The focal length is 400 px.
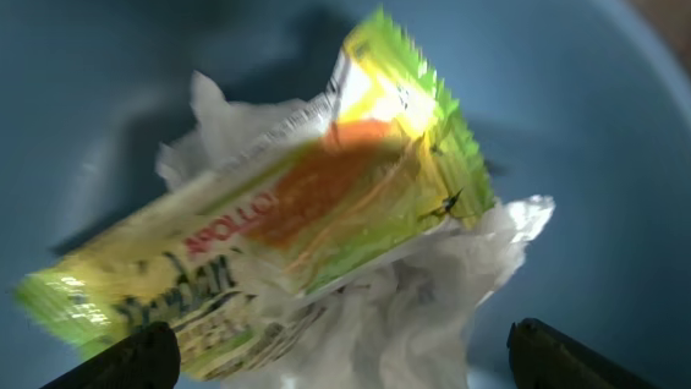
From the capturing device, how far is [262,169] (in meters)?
0.09

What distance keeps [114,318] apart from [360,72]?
0.09 m

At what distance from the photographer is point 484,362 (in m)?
0.12

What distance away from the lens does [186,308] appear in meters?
0.10

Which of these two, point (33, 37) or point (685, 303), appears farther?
point (33, 37)

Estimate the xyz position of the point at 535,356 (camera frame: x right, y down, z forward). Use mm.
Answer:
(41, 35, 85)

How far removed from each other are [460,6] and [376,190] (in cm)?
4.9

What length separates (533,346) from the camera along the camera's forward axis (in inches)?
3.36

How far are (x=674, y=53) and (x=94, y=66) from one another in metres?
0.17

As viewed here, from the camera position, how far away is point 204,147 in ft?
0.42

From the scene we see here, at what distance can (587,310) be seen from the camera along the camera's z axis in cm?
10.1

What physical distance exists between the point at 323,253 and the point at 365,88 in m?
0.04

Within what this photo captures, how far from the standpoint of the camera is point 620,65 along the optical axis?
8.1cm

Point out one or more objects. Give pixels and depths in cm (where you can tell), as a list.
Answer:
- blue plate [593, 152]: 9.2 cm
- crumpled white tissue [437, 300]

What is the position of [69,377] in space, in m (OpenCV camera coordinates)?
(-0.046, 0.031, 0.065)

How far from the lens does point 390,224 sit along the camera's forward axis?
0.09 m

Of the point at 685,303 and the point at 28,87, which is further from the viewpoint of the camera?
the point at 28,87

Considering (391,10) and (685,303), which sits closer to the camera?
(685,303)
